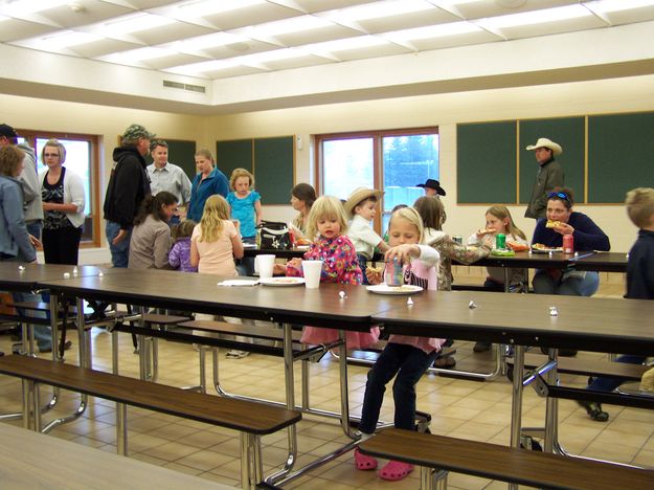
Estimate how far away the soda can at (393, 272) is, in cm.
296.9
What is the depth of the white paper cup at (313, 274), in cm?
316.4
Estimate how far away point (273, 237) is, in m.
5.660
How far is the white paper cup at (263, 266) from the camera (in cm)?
335.4
